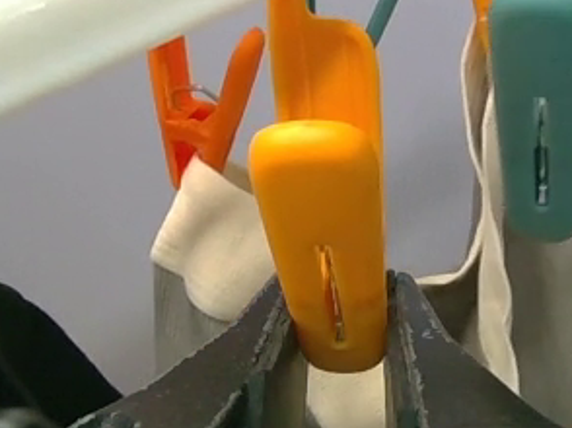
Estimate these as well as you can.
dist the spot at (321, 168) to the spot at (69, 10), in millimeters?
33 millimeters

depth of the spot at (425, 12)
(in millimeters)
567 millimeters

Between the spot at (179, 129) and the spot at (425, 12), how far is it, in millimeters?
399 millimeters

How far away does the spot at (201, 248) sit from the point where this was shot, in millimeters?
218 millimeters

Is the camera more than 40 millimeters away from the spot at (321, 168)? (yes/no)
Yes

How far is it from the spot at (242, 427) over to the spot at (195, 411), in millimeters?
8 millimeters

Which is the far one, the spot at (179, 129) or the spot at (242, 427)?
The spot at (179, 129)

